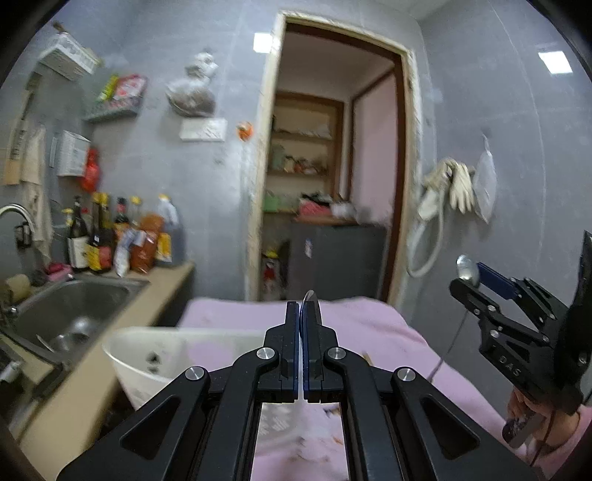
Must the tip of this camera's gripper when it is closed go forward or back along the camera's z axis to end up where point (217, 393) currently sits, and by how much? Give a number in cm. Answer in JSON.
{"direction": "back", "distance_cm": 6.8}

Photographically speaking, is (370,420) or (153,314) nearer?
(370,420)

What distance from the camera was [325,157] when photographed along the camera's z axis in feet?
7.053

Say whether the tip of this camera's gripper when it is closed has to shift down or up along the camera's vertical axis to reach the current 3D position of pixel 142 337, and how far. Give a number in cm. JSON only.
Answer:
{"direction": "down", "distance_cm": 4.9}

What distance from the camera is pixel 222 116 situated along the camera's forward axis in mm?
705

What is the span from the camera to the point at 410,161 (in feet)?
3.080

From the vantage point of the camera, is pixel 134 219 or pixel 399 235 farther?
pixel 399 235

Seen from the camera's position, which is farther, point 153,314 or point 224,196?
point 224,196

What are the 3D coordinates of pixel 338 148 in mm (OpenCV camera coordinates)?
(398, -974, 2007)

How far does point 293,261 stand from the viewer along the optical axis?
5.348 feet

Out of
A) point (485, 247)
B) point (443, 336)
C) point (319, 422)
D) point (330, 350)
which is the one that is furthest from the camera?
point (443, 336)

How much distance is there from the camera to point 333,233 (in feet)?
4.195

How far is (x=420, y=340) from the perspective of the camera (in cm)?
38.6

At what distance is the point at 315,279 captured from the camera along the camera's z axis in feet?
4.309

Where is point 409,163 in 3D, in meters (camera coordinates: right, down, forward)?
(0.542, -0.414, 0.944)

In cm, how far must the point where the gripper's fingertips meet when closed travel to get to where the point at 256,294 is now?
80.5

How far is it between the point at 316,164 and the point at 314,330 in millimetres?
2207

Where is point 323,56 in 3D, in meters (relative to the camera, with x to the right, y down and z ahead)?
(0.223, -1.659, 1.421)

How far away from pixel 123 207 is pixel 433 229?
4.359ft

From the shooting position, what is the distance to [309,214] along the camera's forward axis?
1.895m

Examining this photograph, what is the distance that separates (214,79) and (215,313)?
0.834m

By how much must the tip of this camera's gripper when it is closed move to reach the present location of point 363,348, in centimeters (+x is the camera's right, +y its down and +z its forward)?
(12.1, 14.5, 24.4)

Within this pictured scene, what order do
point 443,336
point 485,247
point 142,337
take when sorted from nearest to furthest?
point 142,337 → point 485,247 → point 443,336

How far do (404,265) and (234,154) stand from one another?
2.950ft

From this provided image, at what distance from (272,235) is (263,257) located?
9.88 inches

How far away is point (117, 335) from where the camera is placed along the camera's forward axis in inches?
5.92

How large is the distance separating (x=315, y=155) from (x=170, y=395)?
2.300 metres
